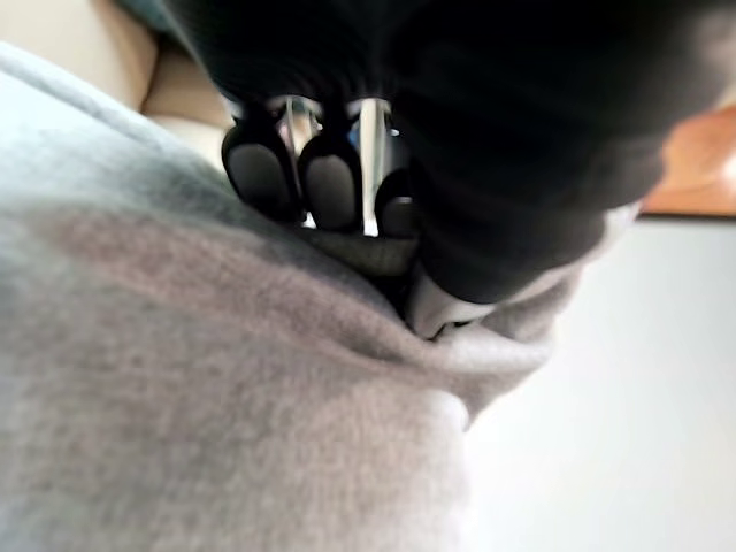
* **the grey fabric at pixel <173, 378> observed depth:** 82 mm
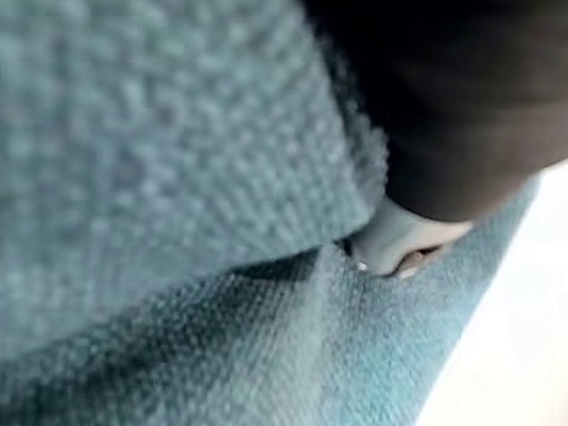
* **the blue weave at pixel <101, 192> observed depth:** 58 mm
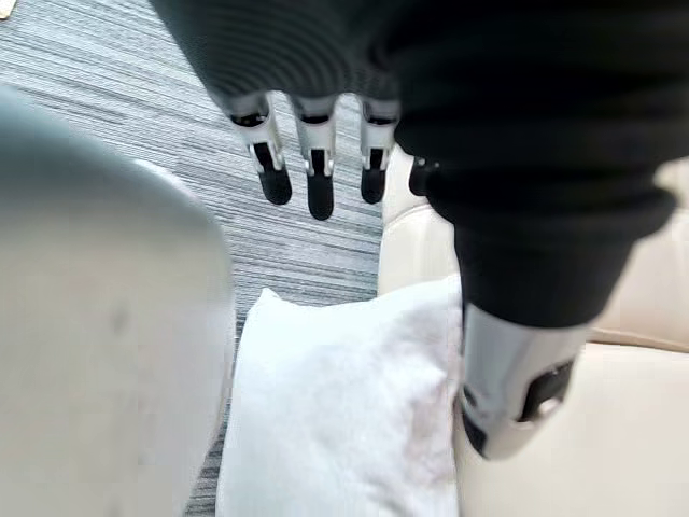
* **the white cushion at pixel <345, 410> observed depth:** 335 mm
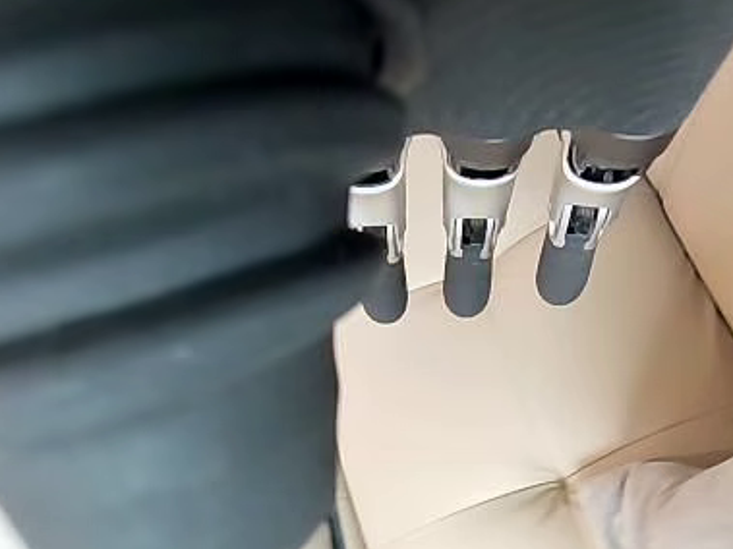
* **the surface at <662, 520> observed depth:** 365 mm
